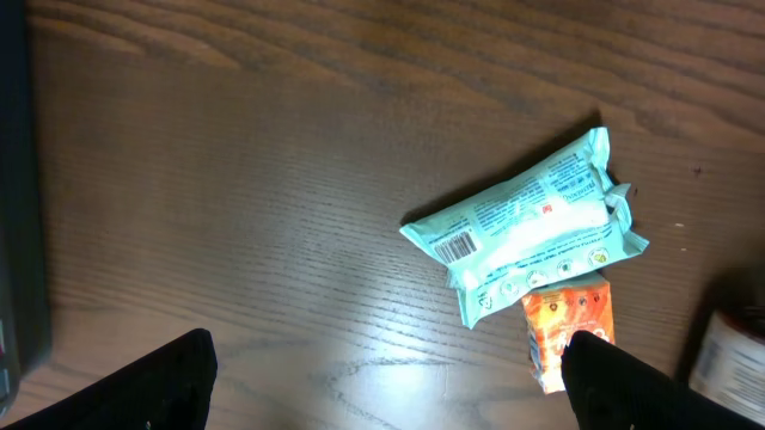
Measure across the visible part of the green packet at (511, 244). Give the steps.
True size ~ 12.1 cm
Edge pixels: (449, 277), (628, 185)
Size in pixels = sqrt((628 - 449)**2 + (277 - 185)**2) = 201 px
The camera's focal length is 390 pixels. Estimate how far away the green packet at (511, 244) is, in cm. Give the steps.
Distance from the camera = focal length * true size / size in pixels = 390 * 12.1 / 201 = 23.5 cm
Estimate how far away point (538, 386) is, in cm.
28.8
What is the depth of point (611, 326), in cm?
23.6
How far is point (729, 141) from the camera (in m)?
0.234
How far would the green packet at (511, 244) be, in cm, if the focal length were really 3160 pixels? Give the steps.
Distance from the camera = focal length * true size / size in pixels = 3160 * 12.1 / 201 = 190.2 cm
